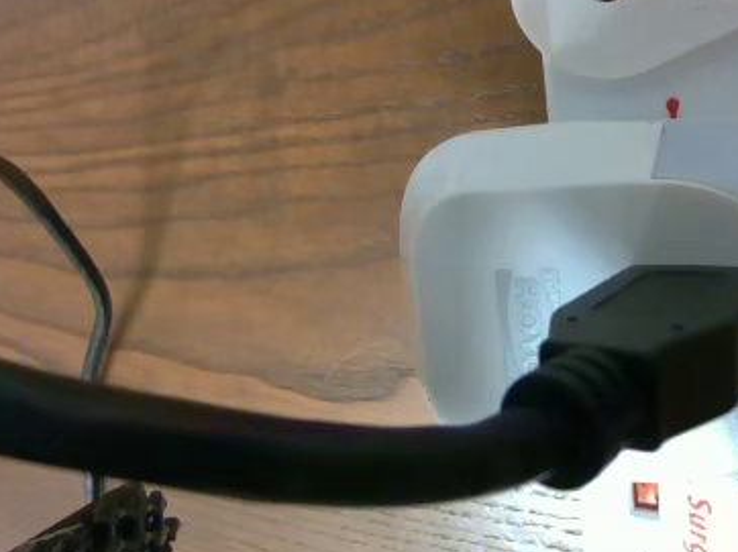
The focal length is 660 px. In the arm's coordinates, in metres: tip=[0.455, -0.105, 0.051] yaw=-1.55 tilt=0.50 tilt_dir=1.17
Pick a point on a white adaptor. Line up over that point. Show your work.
White adaptor: at (549, 204)
Going straight down, the gripper lands at: (588, 376)
Gap right in the picture: about 0.011 m (as if seen from straight overhead; perspective puts the point's pixel left of the landing spot)
Gap up in the picture: about 0.046 m
Picture right, in the arm's axes = (cos(yaw), sin(yaw)) = (cos(-1.55), sin(-1.55)) = (0.021, -1.000)
Picture up, in the arm's axes = (-sin(yaw), cos(yaw)) = (1.000, 0.021)
Move = gap right * picture right + gap up * picture up = 0.011 * (0.021, -1.000) + 0.046 * (1.000, 0.021) = (0.046, -0.010) m
Target = tip + move = (0.455, -0.105) + (0.046, -0.010) = (0.501, -0.115) m
Distance to move = sqrt(0.046^2 + (-0.010)^2) = 0.047 m
Lined up already (within 0.02 m)? 0.047 >= 0.02, so no
